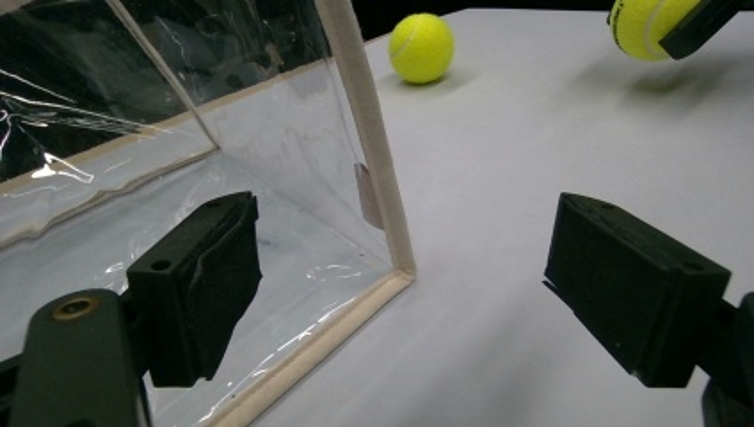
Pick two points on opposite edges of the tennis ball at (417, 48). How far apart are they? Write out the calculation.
Actual span ≈ 6.2 cm
Edge pixels: (390, 48), (452, 48)
Span in the image = 452 - 390 = 62 px
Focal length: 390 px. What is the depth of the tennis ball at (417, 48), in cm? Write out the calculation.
Distance from the camera = focal length × actual span / span in the image = 390 × 6.2 / 62 = 39.0 cm
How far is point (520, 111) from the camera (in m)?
0.333
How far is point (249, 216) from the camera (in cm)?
9.6
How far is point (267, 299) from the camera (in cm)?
20.0
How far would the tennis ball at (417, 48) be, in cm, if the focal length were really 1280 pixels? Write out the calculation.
Distance from the camera = focal length × actual span / span in the image = 1280 × 6.2 / 62 = 128.0 cm
